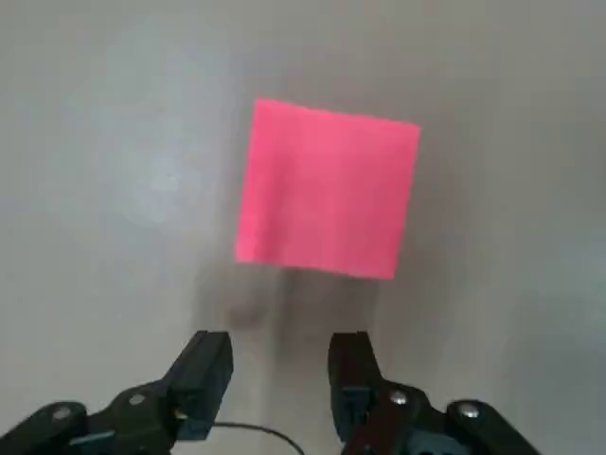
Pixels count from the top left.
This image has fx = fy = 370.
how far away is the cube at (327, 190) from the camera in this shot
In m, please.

about 0.131 metres

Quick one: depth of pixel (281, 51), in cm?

about 18.0 centimetres

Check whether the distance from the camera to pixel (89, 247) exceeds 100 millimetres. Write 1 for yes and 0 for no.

1

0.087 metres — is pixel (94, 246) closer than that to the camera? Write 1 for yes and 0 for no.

0

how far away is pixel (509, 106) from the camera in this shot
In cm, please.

about 19.7 centimetres

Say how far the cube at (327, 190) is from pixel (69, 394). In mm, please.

about 177 millimetres

